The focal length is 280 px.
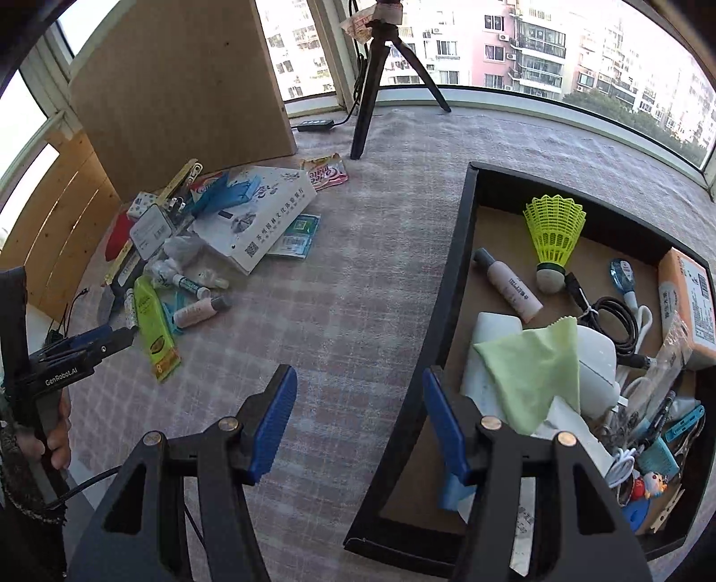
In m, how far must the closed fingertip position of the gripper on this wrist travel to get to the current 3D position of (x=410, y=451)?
0.088

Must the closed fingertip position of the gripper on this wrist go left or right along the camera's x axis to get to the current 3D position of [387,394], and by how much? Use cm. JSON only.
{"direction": "right", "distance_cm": 2.0}

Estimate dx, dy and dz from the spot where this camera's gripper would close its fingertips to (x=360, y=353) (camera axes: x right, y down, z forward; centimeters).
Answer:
(0.1, 0.7, 8.6)

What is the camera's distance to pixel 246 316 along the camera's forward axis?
252 millimetres

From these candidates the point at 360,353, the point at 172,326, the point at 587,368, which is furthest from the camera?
the point at 172,326

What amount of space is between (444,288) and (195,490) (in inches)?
11.21

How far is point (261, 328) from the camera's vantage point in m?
0.243

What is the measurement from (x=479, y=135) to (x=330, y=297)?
0.305m

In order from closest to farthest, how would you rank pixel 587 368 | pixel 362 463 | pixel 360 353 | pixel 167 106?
pixel 587 368 → pixel 362 463 → pixel 360 353 → pixel 167 106

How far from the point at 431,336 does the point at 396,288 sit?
7.8 centimetres

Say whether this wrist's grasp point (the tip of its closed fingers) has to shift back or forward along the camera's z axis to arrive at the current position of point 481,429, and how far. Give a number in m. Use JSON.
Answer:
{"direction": "back", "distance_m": 0.059}

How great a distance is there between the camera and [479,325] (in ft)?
0.608

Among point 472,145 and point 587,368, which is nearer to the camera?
point 587,368

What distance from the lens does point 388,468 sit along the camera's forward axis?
0.436 ft

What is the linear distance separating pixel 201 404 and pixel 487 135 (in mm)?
475

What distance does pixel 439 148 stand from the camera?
0.307m

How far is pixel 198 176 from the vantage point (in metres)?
0.408

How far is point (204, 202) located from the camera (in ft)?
0.884

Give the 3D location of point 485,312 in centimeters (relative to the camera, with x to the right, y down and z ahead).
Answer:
(9.4, 1.1, 18.9)

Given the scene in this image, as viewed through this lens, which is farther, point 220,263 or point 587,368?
point 220,263

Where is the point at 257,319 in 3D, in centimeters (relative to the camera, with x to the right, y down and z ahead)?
(-9.5, 2.0, 24.8)

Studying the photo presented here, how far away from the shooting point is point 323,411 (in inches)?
7.87

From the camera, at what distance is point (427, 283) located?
23.0cm

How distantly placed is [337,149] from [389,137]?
76 mm

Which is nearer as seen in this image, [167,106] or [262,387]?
[262,387]

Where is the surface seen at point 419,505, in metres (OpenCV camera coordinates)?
(0.043, 0.148, 0.153)

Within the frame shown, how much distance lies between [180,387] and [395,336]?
22.5 centimetres
